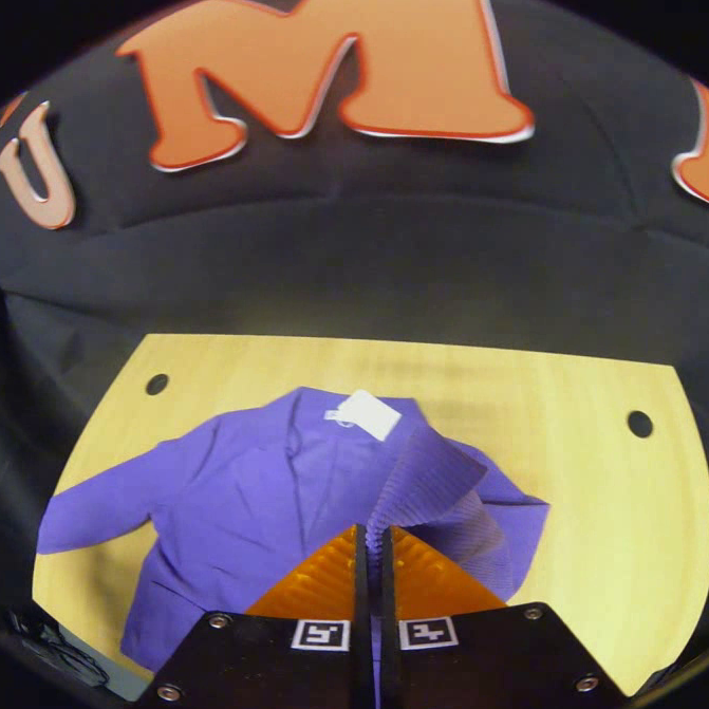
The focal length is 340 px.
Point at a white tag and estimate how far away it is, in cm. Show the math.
Pixel: (368, 414)
Endpoints: (343, 401), (394, 426)
Apparent size = √((394 - 343)² + (426 - 401)²) = 57 px
Physical size ≈ 8.2 cm
Distance = focal length × physical size / apparent size = 340 × 8.2 / 57 = 48.9 cm
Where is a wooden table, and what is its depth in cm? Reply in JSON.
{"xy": [593, 503], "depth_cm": 34.6}
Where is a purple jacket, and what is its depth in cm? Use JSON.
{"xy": [244, 503], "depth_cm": 37.9}
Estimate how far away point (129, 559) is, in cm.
32.6
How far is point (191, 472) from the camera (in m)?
0.41
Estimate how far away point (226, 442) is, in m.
0.45
